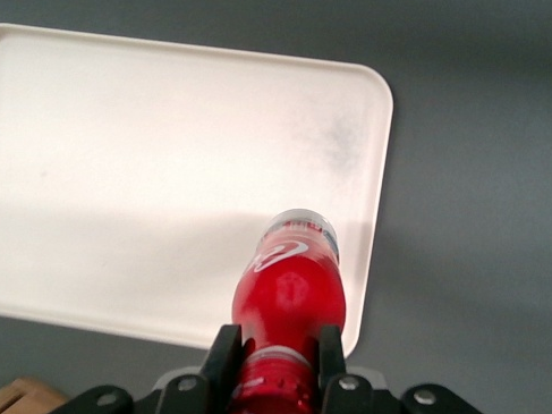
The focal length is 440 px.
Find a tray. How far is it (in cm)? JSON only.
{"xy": [130, 165], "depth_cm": 39.6}
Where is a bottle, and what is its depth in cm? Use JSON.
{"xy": [289, 293], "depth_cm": 16.6}
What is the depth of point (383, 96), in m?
0.373
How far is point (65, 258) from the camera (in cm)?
40.9
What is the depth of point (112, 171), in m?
0.397
